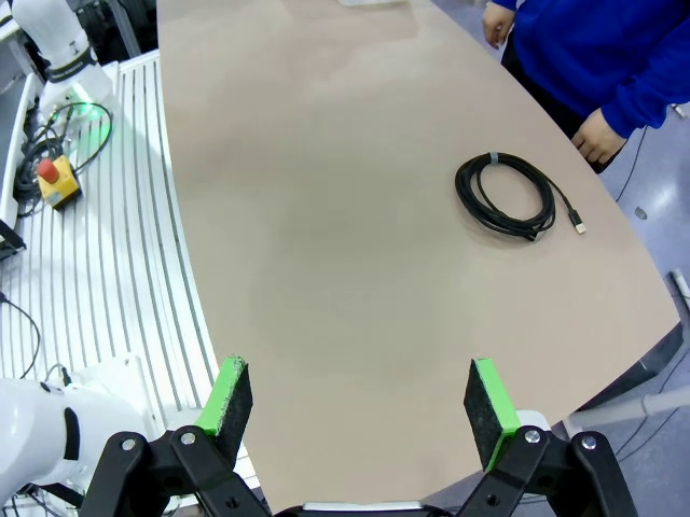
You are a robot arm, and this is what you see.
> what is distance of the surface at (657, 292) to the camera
Close to 43.7 centimeters.
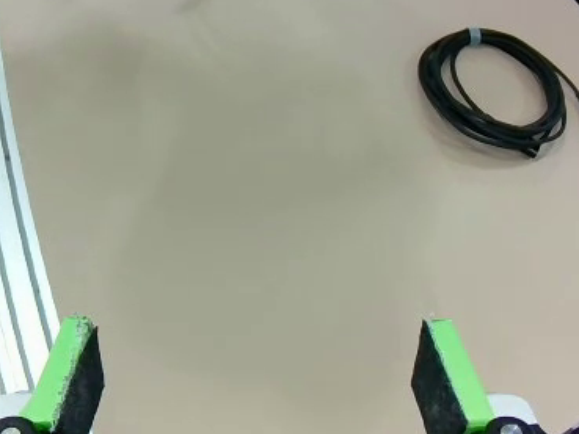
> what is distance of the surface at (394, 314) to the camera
Close to 40.1 centimeters.
